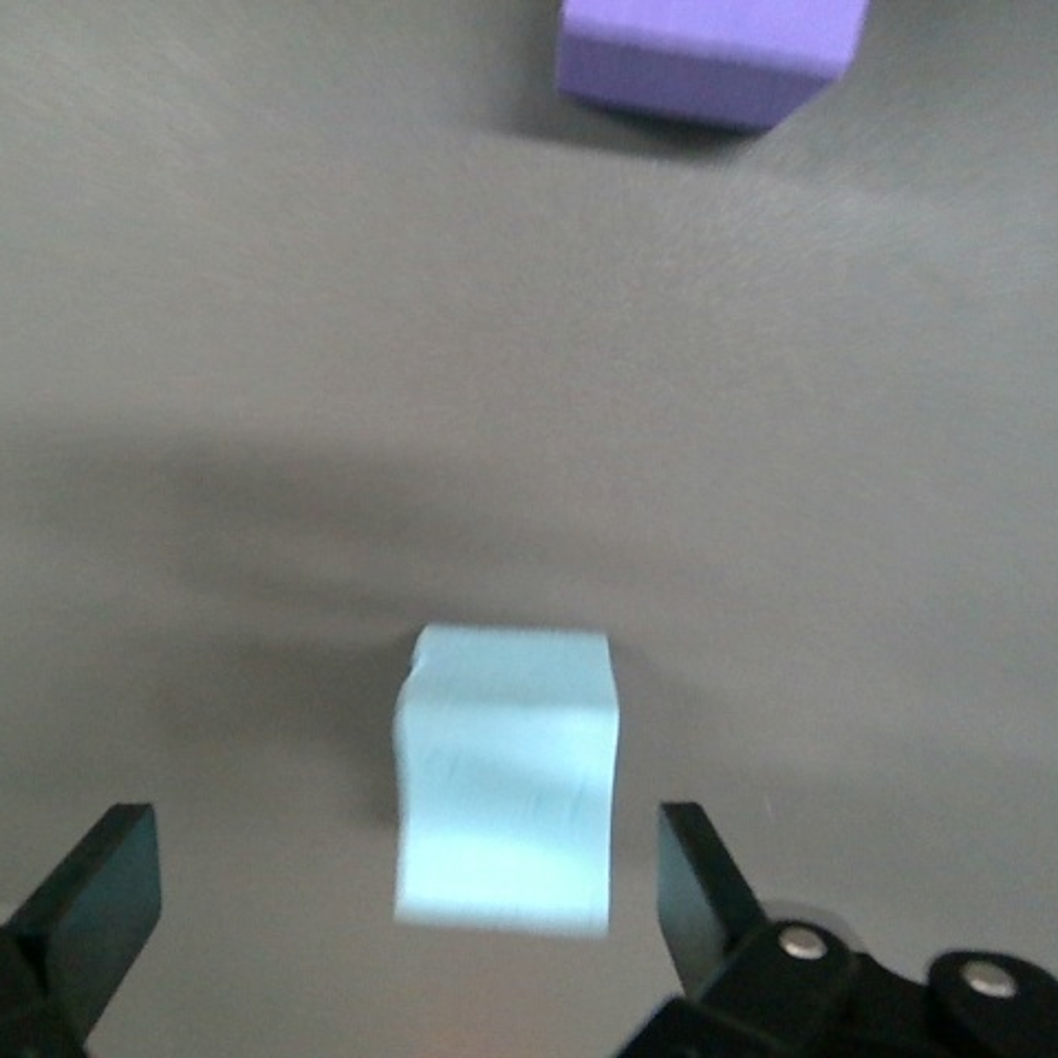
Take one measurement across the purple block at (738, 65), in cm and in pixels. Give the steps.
Physical size ≈ 6.7 cm
Edge pixels: (558, 65), (849, 65)
Apparent size = 849 − 558 = 291 px
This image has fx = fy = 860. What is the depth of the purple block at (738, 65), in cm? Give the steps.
Depth = focal length × physical size ÷ apparent size = 860 × 6.7 ÷ 291 = 19.8 cm
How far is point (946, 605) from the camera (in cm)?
25.8
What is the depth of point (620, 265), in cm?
24.3
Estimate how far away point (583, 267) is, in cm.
24.4
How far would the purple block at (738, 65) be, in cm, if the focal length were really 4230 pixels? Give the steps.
Depth = focal length × physical size ÷ apparent size = 4230 × 6.7 ÷ 291 = 97.4 cm
